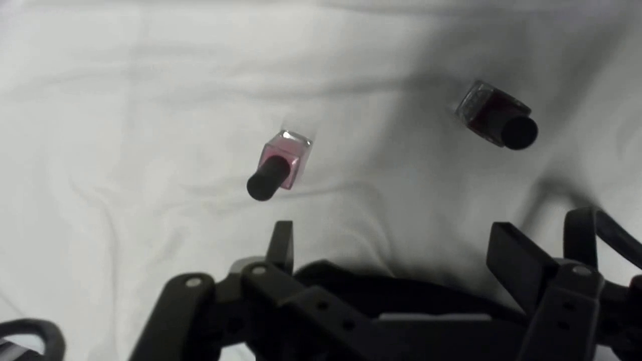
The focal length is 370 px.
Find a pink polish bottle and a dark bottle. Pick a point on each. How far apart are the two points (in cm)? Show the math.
Pink polish bottle: pixel (284, 158), depth ≈ 25.3 cm
Dark bottle: pixel (494, 115), depth ≈ 20.0 cm
Offset across the image ≈ 12.1 cm
Depth offset = 25.3 - 20.0 = 5.3 cm
Distance = √(offset across the image² + depth offset²) = √(12.1² + 5.3²) = 13.2 cm
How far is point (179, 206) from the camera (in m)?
0.326
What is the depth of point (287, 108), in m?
0.278
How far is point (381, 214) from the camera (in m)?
0.293
